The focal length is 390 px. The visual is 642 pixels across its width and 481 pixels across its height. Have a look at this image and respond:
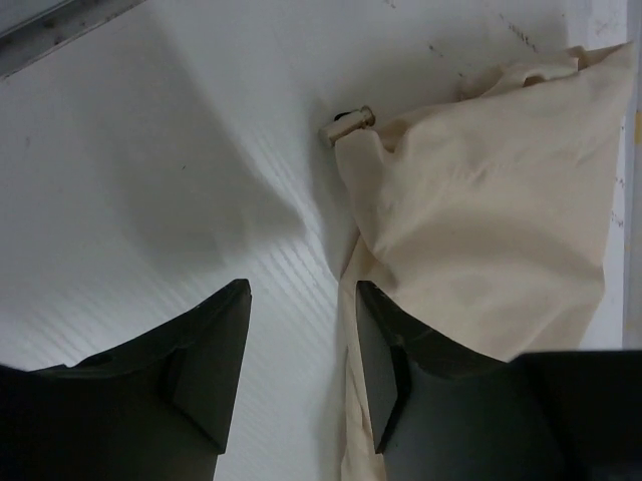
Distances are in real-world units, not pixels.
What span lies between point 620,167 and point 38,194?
31.8 centimetres

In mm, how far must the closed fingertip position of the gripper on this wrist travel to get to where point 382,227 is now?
42

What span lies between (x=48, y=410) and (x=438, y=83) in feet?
0.582

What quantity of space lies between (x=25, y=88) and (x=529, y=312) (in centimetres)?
27.2

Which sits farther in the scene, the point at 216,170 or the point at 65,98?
the point at 216,170

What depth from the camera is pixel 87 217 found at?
0.134 m

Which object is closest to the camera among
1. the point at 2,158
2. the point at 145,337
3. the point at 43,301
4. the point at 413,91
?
the point at 145,337

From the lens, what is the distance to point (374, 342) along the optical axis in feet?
0.352

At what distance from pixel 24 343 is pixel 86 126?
0.082 m

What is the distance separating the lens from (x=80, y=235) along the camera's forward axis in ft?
0.444

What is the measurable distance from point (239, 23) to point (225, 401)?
0.121 m

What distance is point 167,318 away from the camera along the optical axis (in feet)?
0.525

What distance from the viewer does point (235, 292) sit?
0.418ft

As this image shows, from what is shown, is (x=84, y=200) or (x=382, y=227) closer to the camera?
(x=84, y=200)

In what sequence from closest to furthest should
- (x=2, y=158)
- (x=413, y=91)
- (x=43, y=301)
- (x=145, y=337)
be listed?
(x=145, y=337) → (x=2, y=158) → (x=43, y=301) → (x=413, y=91)

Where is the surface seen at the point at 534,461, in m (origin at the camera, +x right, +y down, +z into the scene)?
(0.020, 0.020, 0.037)

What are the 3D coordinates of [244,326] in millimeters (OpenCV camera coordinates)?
(-28, 28, 138)

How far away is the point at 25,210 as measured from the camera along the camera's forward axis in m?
0.126

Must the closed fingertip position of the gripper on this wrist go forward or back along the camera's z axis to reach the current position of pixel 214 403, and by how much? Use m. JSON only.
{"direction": "back", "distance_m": 0.050}

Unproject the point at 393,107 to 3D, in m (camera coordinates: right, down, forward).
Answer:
(0.030, -0.059, 0.168)

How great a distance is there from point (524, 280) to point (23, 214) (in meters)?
0.247

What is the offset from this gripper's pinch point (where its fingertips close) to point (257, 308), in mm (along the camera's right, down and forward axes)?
(-24, 12, 27)

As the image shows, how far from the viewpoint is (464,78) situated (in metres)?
0.177

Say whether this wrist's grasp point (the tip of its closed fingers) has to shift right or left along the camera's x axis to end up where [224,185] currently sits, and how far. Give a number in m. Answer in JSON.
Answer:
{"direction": "left", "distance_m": 0.032}

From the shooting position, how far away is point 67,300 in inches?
5.57

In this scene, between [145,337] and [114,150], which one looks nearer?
[145,337]

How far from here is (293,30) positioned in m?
0.139
